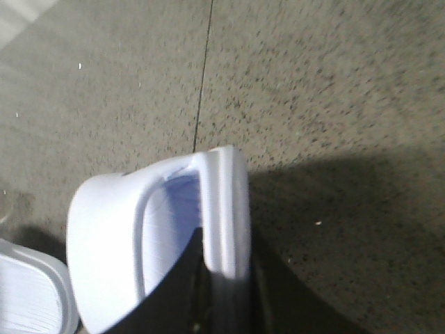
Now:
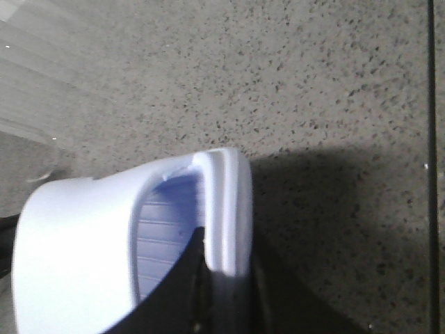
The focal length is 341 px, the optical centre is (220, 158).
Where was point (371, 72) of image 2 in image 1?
hidden
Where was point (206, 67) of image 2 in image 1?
[102, 151]
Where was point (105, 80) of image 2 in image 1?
[42, 151]
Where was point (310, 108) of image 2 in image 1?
hidden
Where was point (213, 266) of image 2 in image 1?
moved
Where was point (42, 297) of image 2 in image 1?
out of view
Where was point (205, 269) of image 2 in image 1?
on the gripper
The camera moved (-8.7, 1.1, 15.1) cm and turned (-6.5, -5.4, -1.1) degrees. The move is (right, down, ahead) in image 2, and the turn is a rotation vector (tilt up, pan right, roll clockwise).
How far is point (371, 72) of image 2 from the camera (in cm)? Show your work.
Same point in image 1: hidden, so can't triangulate
Depth ≈ 16.2 cm
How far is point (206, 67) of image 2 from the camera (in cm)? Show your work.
Same point in image 1: (102, 151)
Lens distortion: small
With the camera's turn undone = (102, 151) rotated by (6.5, 5.4, 1.1) degrees = (137, 111)
Parallax in x = 137 - 206 = -69 px
Pixels from centre = 137 - 220 = -83 px
Depth = (focal length * move right - pixels from centre * move ahead) / parallax = (341 * (-8.7) - (-83) * 15.1) / (-69) = (-2966.7 - (-1253.3)) / (-69) = -1713.4 / (-69) = 24.8 cm
